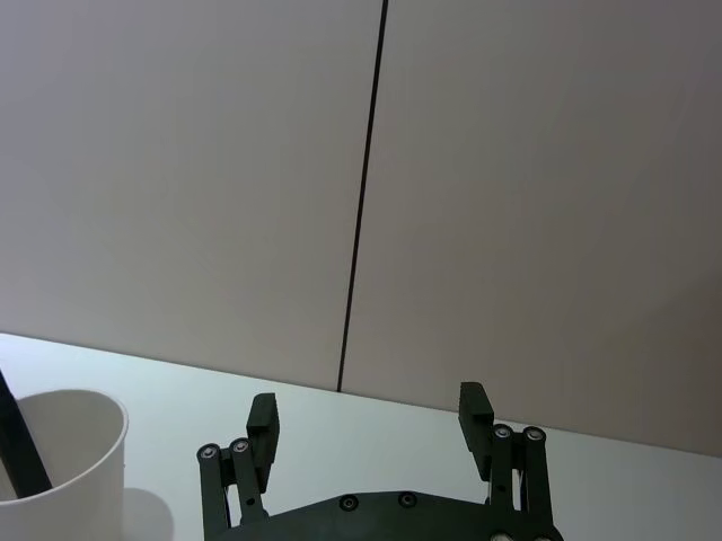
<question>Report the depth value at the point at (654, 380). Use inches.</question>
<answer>20.7 inches.</answer>
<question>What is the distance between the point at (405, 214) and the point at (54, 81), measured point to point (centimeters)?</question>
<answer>37.5 centimeters.</answer>
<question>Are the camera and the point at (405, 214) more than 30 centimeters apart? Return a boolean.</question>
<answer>True</answer>
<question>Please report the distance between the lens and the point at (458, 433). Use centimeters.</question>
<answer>53.7 centimeters.</answer>
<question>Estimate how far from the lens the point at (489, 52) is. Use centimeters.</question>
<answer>40.4 centimeters.</answer>
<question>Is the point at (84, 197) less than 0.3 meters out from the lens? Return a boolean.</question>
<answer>False</answer>
